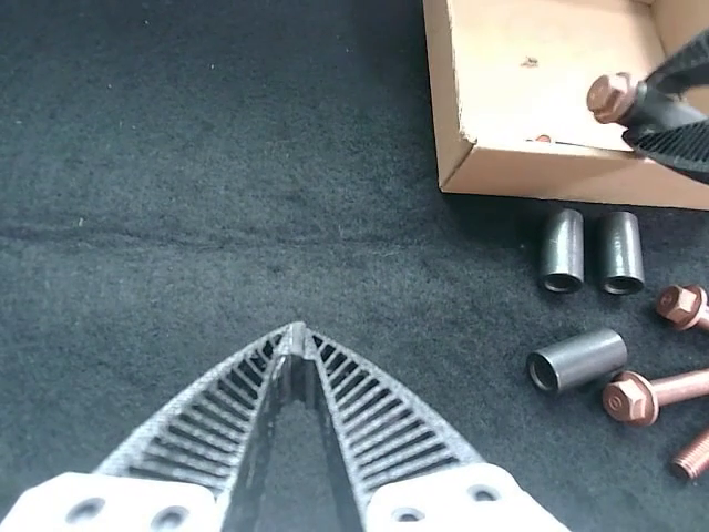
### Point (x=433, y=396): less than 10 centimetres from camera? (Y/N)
N.

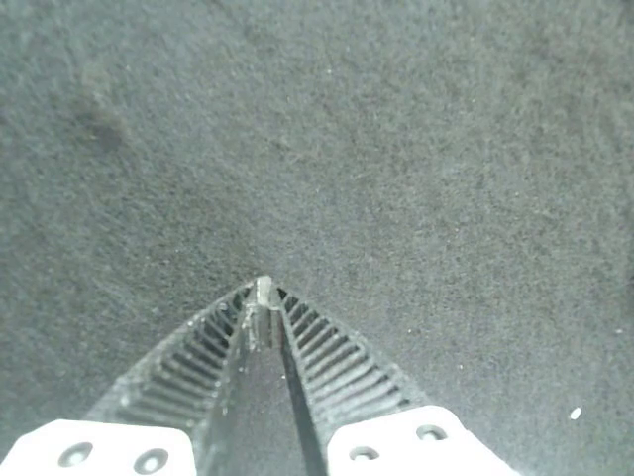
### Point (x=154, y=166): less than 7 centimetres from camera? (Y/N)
N.

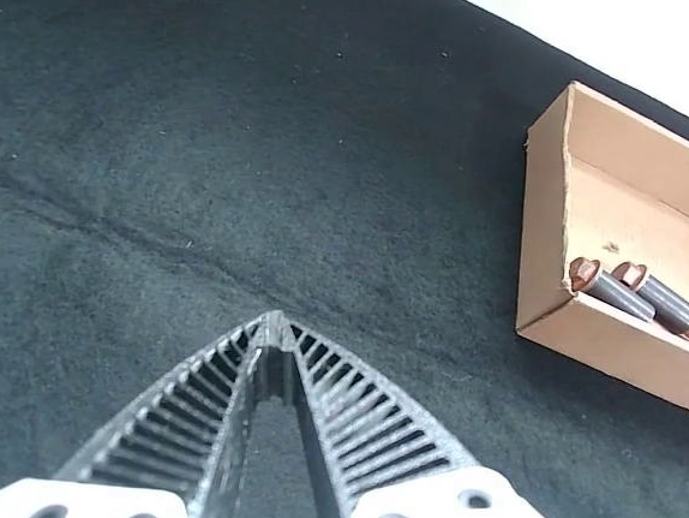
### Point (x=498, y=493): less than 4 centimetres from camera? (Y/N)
N.

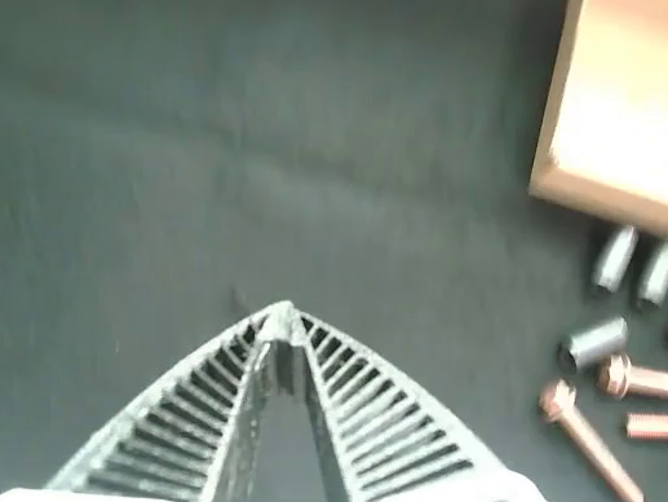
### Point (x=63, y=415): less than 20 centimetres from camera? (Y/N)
N.

